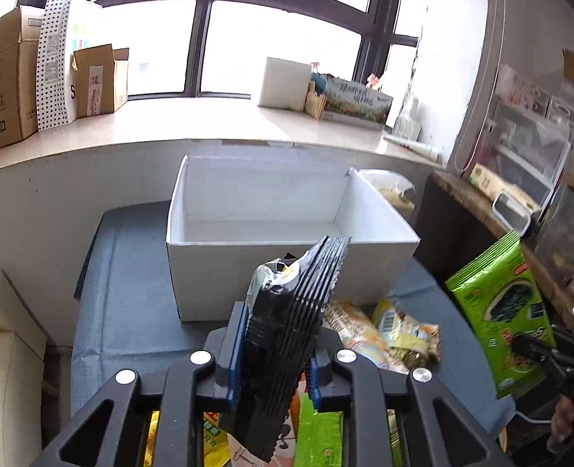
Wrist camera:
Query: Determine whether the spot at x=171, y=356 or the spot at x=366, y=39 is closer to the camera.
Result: I'd say the spot at x=171, y=356.
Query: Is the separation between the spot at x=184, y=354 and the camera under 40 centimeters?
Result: Yes
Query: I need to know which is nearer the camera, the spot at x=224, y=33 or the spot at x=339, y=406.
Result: The spot at x=339, y=406 is closer.
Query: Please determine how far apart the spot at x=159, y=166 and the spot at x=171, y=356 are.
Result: roughly 32.3 centimeters
